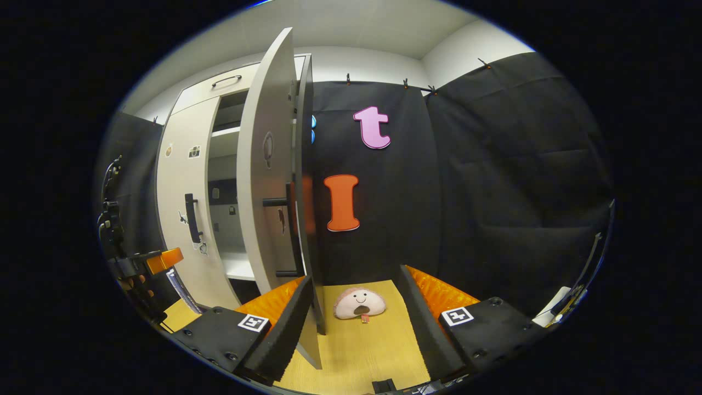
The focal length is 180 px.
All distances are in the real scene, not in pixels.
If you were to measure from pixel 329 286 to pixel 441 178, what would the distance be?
86.8cm

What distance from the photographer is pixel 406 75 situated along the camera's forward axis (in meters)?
0.824

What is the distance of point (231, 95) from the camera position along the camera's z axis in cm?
33.8

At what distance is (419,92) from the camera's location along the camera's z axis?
796 millimetres

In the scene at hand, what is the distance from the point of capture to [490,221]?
631 mm

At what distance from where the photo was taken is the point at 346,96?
0.723 meters

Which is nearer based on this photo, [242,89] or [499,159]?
[242,89]

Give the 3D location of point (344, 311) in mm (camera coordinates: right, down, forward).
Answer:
(-26, 434, 502)

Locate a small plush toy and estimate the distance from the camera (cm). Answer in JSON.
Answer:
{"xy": [359, 303], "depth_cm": 50.0}

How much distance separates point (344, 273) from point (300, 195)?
615 mm

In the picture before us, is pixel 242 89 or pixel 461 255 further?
pixel 461 255

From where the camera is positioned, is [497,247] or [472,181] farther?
[472,181]

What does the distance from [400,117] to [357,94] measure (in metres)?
0.252

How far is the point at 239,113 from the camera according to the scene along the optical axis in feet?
1.598

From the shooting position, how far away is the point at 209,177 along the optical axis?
0.560 metres

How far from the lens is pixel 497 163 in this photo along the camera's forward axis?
22.36 inches

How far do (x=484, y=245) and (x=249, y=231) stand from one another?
92.3 centimetres

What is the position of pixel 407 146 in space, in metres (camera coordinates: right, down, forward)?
(0.267, -0.302, 0.774)
